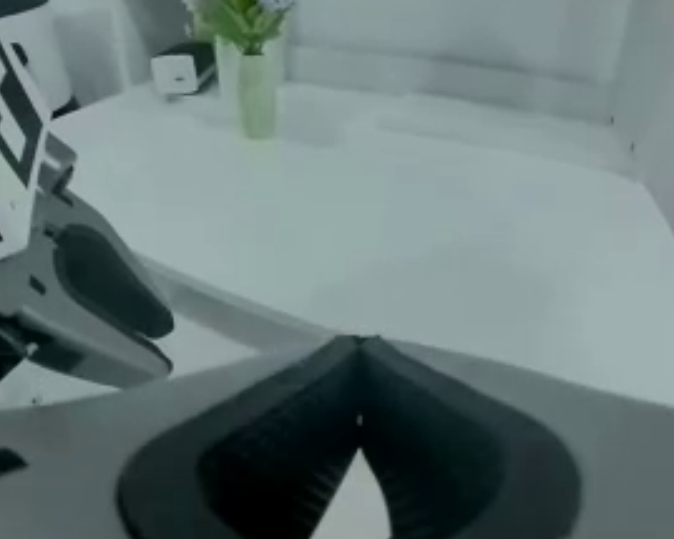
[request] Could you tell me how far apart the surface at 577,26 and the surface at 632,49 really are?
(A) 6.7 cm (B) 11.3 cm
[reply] B
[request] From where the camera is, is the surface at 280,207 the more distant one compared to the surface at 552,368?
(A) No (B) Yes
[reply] B
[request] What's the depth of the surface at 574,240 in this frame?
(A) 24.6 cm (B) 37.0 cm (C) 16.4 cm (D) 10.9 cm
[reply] B
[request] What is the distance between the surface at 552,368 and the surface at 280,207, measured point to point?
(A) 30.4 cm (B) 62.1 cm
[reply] A
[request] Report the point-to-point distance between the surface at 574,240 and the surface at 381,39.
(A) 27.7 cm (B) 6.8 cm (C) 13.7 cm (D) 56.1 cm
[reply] D
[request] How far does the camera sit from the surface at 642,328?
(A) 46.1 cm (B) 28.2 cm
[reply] B
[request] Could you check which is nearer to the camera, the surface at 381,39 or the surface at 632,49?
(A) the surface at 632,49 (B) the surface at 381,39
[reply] A
